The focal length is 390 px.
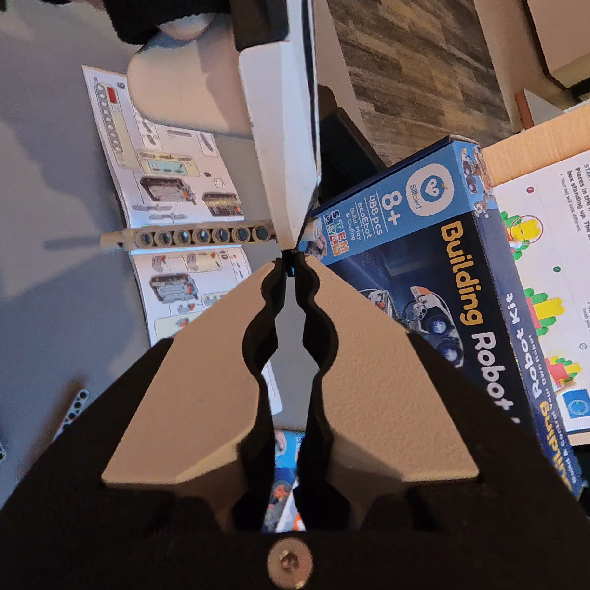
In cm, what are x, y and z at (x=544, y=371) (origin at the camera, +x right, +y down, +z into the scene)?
(21.8, 6.7, 33.9)

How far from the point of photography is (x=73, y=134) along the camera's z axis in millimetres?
338

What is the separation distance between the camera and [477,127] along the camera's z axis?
329.7cm

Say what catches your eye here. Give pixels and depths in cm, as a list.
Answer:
- beam [183, 235]: 15.5 cm

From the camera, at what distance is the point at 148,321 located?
341 millimetres

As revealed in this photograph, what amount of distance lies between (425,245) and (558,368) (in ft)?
0.725

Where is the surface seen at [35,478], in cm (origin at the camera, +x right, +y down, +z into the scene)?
(-4.3, 3.0, 6.5)

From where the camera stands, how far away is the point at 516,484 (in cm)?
6.3

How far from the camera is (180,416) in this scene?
7.5 centimetres

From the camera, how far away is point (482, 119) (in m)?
3.467

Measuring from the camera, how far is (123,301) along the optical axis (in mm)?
336

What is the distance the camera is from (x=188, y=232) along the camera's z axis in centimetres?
15.3

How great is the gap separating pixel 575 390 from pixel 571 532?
1.485ft
